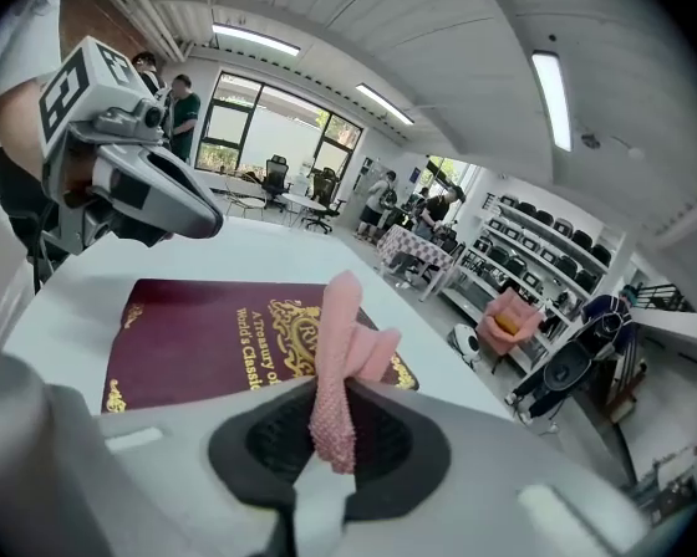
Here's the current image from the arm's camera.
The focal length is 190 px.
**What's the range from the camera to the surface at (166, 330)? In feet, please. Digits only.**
0.3

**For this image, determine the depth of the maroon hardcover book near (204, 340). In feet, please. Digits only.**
0.4

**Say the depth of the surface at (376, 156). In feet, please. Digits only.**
15.1

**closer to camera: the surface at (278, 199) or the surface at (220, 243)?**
surface at (220, 243)

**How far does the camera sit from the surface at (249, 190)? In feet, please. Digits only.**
12.2

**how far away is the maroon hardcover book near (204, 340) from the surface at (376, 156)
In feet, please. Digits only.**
18.7

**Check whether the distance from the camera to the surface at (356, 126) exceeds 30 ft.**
No.

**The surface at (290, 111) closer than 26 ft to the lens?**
Yes.

